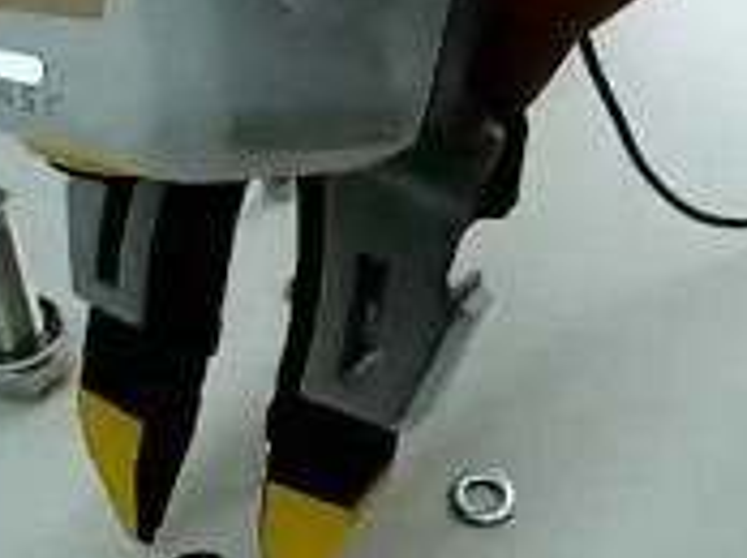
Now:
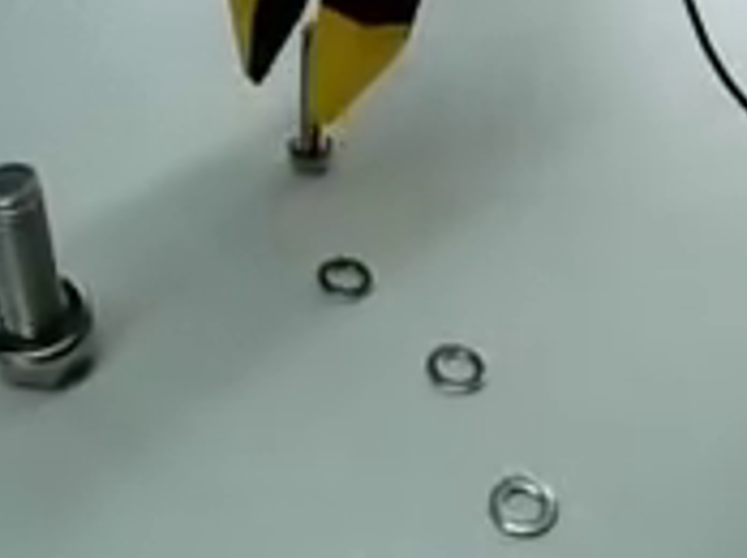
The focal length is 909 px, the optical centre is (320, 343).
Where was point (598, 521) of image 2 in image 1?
[561, 513]
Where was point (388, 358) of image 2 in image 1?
hidden
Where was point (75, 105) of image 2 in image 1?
hidden
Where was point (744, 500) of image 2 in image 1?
[704, 488]
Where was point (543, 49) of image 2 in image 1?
hidden
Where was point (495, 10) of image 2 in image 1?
hidden
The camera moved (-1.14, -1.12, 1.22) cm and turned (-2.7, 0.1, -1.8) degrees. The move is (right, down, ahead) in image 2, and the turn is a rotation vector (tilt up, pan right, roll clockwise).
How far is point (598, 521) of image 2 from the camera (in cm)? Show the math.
Match in image 1: (561, 513)
Lens distortion: too large to triangulate
Depth by eye ≈ 24.5 cm
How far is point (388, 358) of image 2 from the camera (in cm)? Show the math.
Match in image 1: hidden, so can't triangulate
Depth by eye ≈ 28.4 cm
